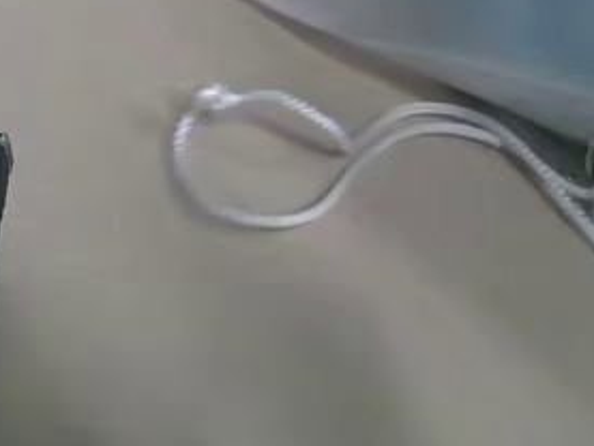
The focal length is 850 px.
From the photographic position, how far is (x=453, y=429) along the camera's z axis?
0.156 metres

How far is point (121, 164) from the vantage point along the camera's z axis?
176 millimetres

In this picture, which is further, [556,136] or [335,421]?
[556,136]

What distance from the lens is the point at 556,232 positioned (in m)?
0.192

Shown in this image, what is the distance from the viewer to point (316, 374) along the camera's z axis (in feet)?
0.512

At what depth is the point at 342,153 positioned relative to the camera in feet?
0.634

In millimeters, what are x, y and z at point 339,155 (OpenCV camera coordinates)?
(9, -16, 193)

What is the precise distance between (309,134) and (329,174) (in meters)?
0.012

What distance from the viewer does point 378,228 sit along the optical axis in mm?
182

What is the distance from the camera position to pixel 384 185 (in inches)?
7.49

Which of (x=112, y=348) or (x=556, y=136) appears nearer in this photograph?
(x=112, y=348)

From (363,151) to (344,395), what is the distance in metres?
0.062

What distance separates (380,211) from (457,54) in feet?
0.170

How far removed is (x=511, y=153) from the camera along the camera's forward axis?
20.5 centimetres

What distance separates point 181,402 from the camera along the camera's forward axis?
0.146m

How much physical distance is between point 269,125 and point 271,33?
0.034 m

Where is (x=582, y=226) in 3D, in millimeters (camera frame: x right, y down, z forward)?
(62, 0, 193)

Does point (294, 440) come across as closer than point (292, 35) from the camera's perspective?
Yes

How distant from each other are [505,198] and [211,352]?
0.263ft

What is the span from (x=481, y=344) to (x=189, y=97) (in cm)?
8.3

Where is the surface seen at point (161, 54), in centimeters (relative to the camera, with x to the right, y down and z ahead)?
(-3.3, -4.1, 20.0)
